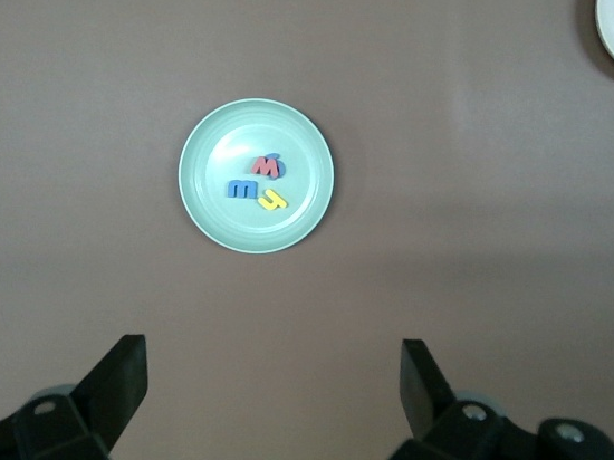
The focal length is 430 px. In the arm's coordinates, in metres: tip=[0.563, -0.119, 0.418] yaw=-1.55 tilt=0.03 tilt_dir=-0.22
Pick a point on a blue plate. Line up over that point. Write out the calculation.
Blue plate: pixel (255, 163)
Where the gripper would land: (292, 226)
Gap right in the image ~ -0.047 m
Gap up in the image ~ 0.084 m
Image right, in the arm's axes = (cos(yaw), sin(yaw)) = (cos(-1.55), sin(-1.55)) = (0.021, -1.000)
Image up, in the arm's axes = (-sin(yaw), cos(yaw)) = (1.000, 0.021)
Move = gap right * image right + gap up * image up = -0.047 * (0.021, -1.000) + 0.084 * (1.000, 0.021) = (0.083, 0.049) m
Goal = tip + move = (0.563, -0.119) + (0.083, 0.049) = (0.646, -0.070) m
Length of the move = sqrt(0.083**2 + 0.049**2) = 0.096 m
Lined up already (within 0.02 m)? 0.096 >= 0.02, so no
